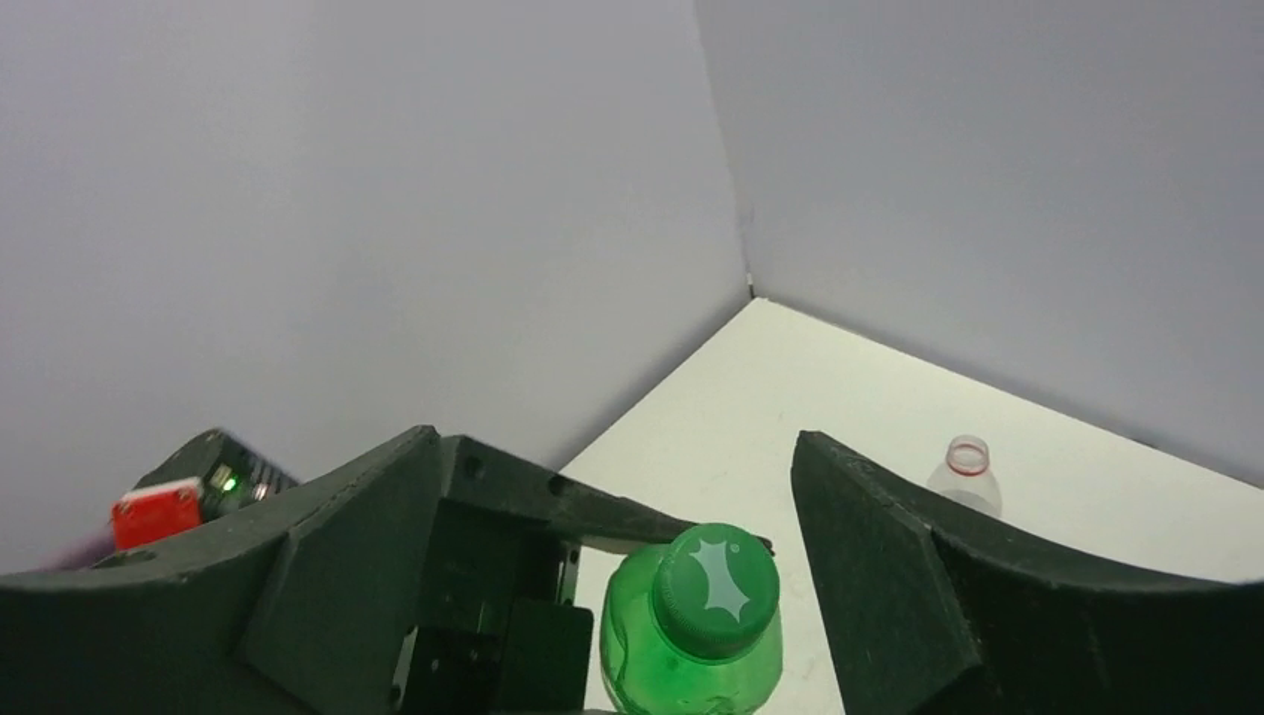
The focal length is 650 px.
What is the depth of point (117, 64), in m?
0.47
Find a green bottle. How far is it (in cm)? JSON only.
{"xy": [690, 617], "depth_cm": 15.1}
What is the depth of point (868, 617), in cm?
10.1
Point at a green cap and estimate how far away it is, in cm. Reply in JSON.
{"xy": [717, 581], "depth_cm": 15.4}
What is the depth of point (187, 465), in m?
0.24
